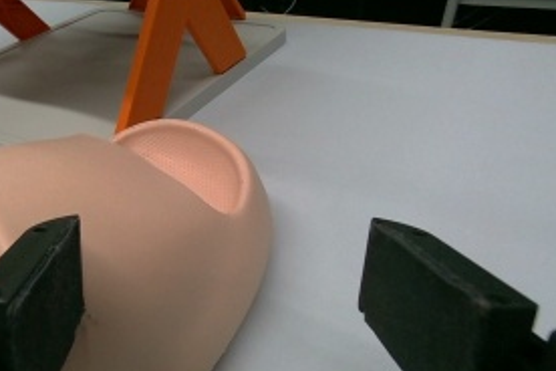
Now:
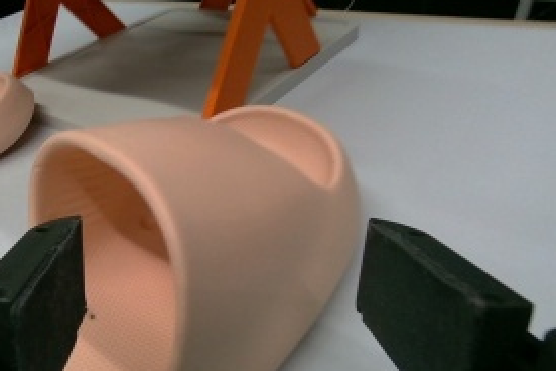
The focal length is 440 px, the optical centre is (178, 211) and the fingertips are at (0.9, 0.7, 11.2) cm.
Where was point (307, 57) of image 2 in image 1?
[231, 63]
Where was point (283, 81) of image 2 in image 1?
[206, 88]
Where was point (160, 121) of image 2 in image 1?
[44, 145]
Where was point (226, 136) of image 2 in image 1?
[121, 159]
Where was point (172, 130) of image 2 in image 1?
[53, 156]
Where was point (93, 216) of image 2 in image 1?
out of view
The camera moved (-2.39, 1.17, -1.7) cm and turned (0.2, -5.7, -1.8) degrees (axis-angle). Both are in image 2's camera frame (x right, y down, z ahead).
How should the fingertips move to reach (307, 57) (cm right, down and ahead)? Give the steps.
Same point in image 1: (231, 63)
Lens distortion: small
With the camera's turn undone = (231, 63) rotated by (-0.2, 5.7, 1.8) degrees = (281, 65)
Parallax in x = 281 - 307 = -26 px
Pixels from centre = 281 - 178 = 103 px
Depth = (focal length * move right - pixels from centre * move ahead) / parallax = (440 * (-2.39) - 103 * (-1.7)) / (-26) = (-1051.6 - (-175.1)) / (-26) = -876.5 / (-26) = 33.7 cm
Right of the camera = (x - centre x) * depth / focal length = (307 - 178) * 33.7 / 440 = 9.9 cm
Down from the camera = (y - centre y) * depth / focal length = (57 - 211) * 33.7 / 440 = -11.8 cm
From the fingertips = (right, down, depth) - fingertips = (9.9, -11.8, 33.7) - (0.9, 0.7, 11.2) = (9.0, -12.5, 22.5) cm
Would the fingertips close on that exact spot? no
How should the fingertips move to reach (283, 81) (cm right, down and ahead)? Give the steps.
Same point in image 1: (206, 88)
Lens distortion: small
With the camera's turn undone = (206, 88) rotated by (-0.2, 5.7, 1.8) degrees = (254, 90)
Parallax in x = 254 - 283 = -29 px
Pixels from centre = 254 - 178 = 76 px
Depth = (focal length * move right - pixels from centre * move ahead) / parallax = (440 * (-2.39) - 76 * (-1.7)) / (-29) = (-1051.6 - (-129.2)) / (-29) = -922.4 / (-29) = 31.8 cm
Right of the camera = (x - centre x) * depth / focal length = (283 - 178) * 31.8 / 440 = 7.6 cm
Down from the camera = (y - centre y) * depth / focal length = (81 - 211) * 31.8 / 440 = -9.4 cm
From the fingertips = (right, down, depth) - fingertips = (7.6, -9.4, 31.8) - (0.9, 0.7, 11.2) = (6.7, -10.1, 20.6) cm
Would the fingertips close on that exact spot? no
